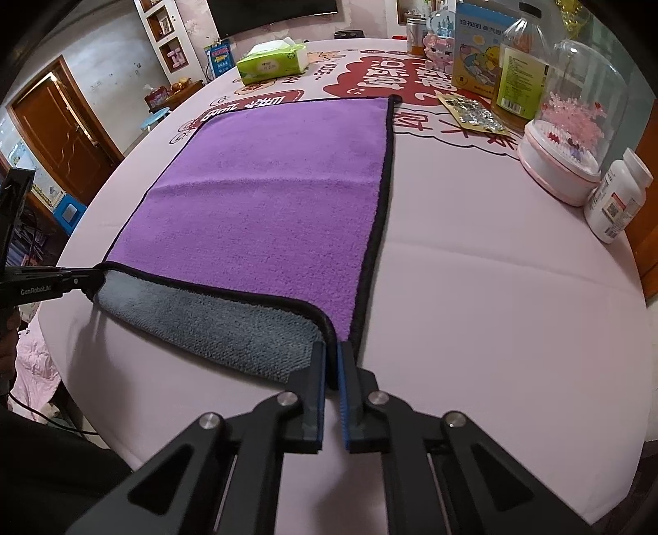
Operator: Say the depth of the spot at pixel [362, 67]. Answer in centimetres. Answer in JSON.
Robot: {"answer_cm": 37}
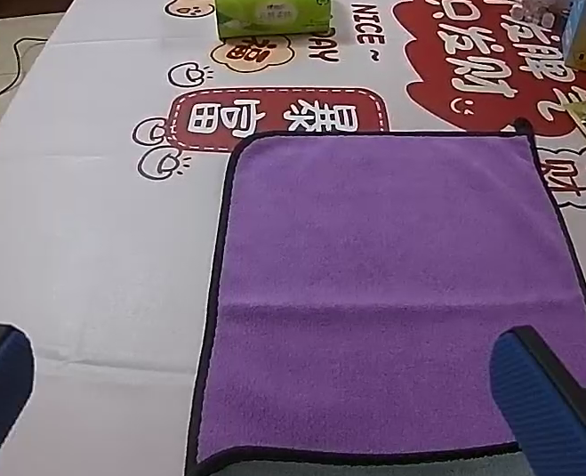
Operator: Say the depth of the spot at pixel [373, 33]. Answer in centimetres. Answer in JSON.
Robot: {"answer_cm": 62}
